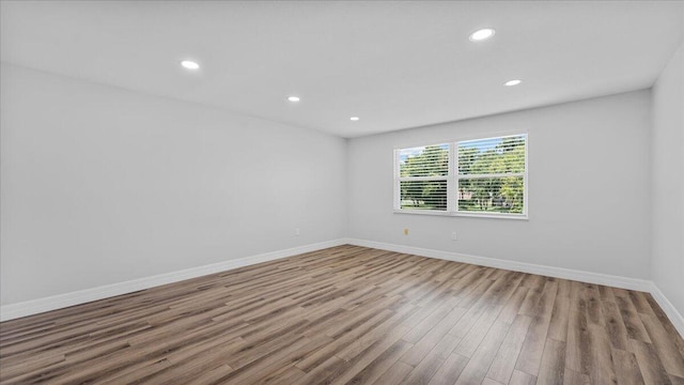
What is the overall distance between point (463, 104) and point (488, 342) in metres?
2.94

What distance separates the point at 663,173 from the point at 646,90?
1.20 m

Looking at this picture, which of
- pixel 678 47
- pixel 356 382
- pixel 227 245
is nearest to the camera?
pixel 356 382

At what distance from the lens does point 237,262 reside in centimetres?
438

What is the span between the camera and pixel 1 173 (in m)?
2.63

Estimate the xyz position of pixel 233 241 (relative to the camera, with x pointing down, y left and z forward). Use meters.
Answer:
(0.75, 1.67, 4.36)

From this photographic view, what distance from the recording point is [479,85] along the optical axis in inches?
125

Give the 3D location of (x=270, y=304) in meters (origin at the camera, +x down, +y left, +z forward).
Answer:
(1.16, 0.74, 2.95)

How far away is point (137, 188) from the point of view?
344cm

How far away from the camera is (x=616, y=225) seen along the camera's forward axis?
3516mm

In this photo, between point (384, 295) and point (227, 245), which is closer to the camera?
point (384, 295)

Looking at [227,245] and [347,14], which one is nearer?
[347,14]

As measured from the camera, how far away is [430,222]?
16.9 ft

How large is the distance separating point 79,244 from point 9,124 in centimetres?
129

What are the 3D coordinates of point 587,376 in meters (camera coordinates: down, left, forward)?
(1.17, -1.55, 1.79)

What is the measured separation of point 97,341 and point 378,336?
223cm

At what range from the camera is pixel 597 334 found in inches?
91.9

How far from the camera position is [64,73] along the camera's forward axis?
289 cm

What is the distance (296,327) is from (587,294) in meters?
3.28

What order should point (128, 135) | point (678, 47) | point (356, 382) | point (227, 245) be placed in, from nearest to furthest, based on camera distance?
1. point (356, 382)
2. point (678, 47)
3. point (128, 135)
4. point (227, 245)

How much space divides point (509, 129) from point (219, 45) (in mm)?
4040

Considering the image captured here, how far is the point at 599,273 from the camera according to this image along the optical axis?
142 inches

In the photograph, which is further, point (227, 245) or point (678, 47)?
point (227, 245)
